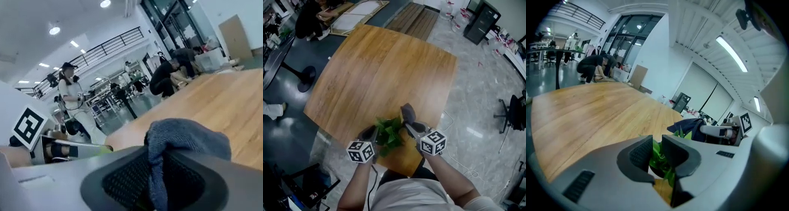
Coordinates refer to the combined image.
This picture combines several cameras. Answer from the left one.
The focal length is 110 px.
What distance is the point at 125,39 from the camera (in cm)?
614.3

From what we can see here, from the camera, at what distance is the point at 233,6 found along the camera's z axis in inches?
46.82

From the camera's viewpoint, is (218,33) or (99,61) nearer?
(218,33)

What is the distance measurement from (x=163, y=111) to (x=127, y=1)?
22.016 feet

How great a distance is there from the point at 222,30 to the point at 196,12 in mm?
1317

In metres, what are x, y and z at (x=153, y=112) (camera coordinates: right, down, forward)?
(0.160, 0.052, 0.839)

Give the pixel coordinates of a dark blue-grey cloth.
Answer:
(184, 137)

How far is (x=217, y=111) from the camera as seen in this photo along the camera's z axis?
14.64 inches

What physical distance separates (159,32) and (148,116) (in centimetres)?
591.9

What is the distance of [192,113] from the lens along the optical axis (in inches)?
19.16

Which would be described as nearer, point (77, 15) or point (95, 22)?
point (77, 15)

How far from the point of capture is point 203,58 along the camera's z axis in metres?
2.454

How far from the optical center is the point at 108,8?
16.660 ft

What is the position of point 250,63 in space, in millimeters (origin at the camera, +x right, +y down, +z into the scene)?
(2173, -736, 1273)

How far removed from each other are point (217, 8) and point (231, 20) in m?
0.498

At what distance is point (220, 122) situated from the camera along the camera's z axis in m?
0.314

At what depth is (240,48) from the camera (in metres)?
1.579

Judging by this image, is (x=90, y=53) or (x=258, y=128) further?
(x=90, y=53)
